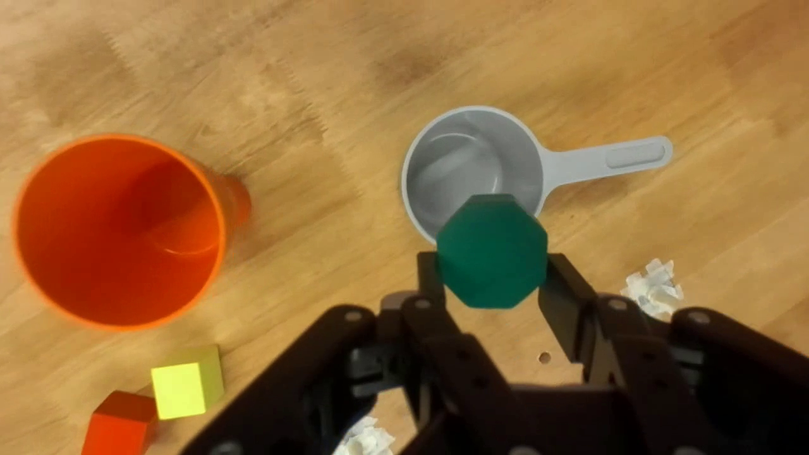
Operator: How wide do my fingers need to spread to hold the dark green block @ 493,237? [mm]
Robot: 38 mm
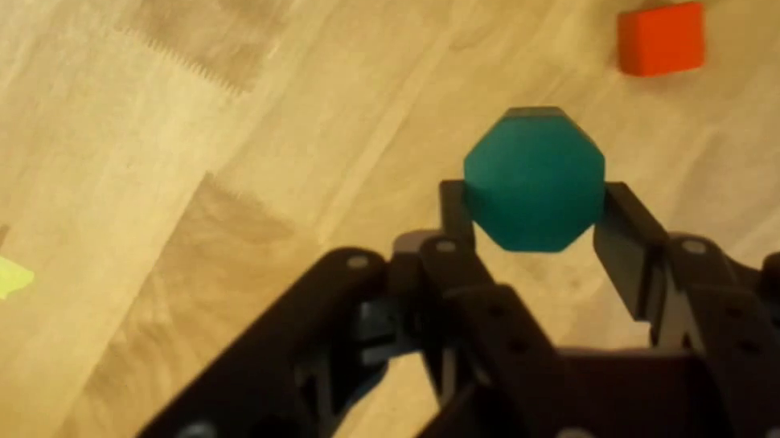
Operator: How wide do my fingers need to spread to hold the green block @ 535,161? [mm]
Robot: 37 mm
